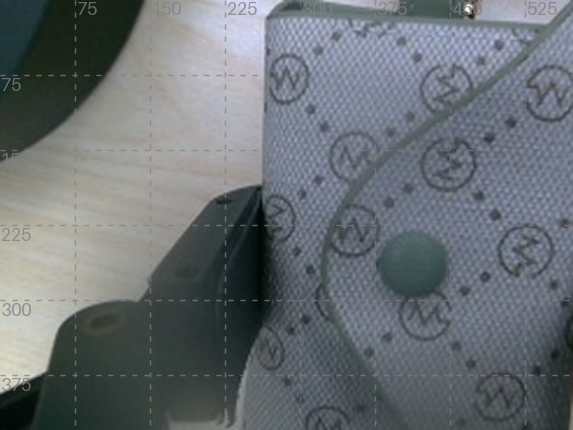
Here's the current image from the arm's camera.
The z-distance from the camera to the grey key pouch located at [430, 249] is 3.0 in.
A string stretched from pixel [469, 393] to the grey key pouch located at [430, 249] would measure 1.0 in.
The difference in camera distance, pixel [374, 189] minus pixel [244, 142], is -2.1 in.
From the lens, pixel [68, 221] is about 5.7 in away.
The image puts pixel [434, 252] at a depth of 3.0 in.
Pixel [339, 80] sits 3.0 in from the camera.
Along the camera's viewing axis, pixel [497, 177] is 2.8 in out.
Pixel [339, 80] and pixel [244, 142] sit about 2.3 in from each other.
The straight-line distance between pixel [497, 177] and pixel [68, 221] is 4.5 in.
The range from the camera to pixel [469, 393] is 3.1 in.
